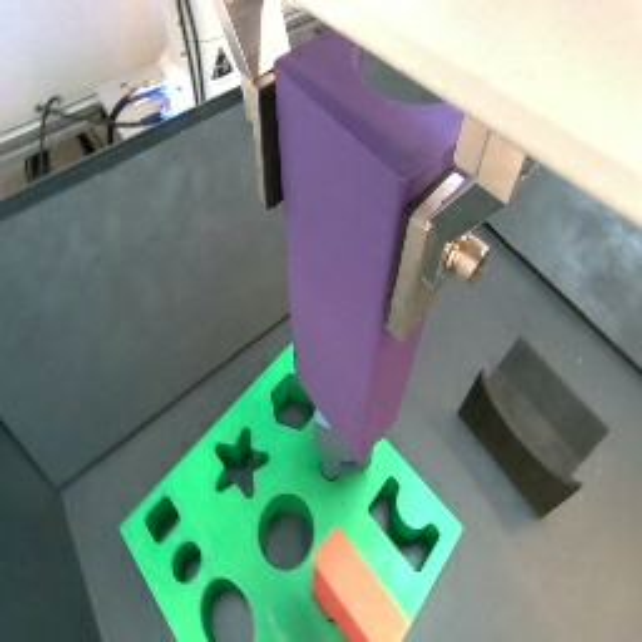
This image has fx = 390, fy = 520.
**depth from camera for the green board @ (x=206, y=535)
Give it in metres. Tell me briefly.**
Maybe 0.361 m.

